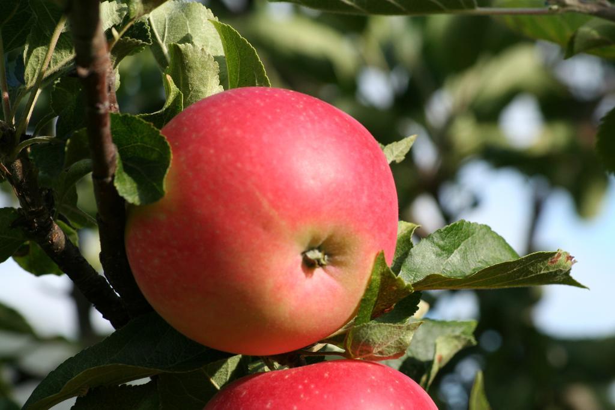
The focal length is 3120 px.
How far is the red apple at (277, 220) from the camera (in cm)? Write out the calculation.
Opposite edges: (126, 222), (397, 220)
Real size ≈ 7.2 cm
Size in pixels = sqrt((397 - 126)^2 + (222 - 220)^2) = 271 px
Depth = focal length * real size / size in pixels = 3120 * 7.2 / 271 = 82.9 cm
